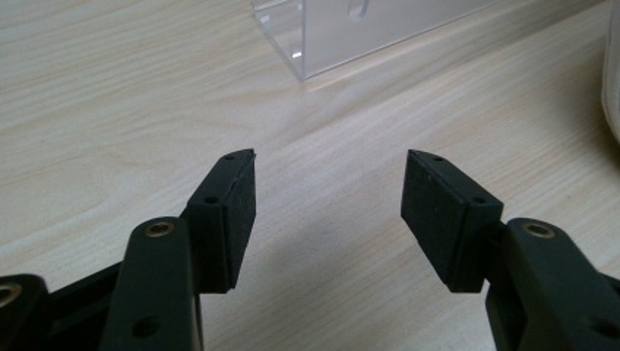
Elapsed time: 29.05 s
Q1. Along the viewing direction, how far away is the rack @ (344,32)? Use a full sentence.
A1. The rack @ (344,32) sits 15.5 cm from the camera.

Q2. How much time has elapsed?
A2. 29.05 seconds

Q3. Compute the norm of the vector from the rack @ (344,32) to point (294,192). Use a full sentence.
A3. The real-world distance between the rack @ (344,32) and point (294,192) is approximately 8.2 cm.

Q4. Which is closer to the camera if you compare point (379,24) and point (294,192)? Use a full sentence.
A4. From the camera's viewpoint, the closer of point (379,24) and point (294,192) is point (294,192).

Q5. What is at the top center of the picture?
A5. Part of a clear, see-through stand or rack

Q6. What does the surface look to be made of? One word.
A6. Wood

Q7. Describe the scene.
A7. Two black gripper fingers reach in from the bottom corners over a pale surface with a wood-grain pattern. A transparent item with a flat panel and a slot is partly visible at the top. The edge of a whitish object shows at the right.

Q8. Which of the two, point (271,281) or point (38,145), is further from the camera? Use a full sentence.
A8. Of point (271,281) and point (38,145), the camera is farther from point (38,145).

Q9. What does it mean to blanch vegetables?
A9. Boil briefly, then cool in ice water

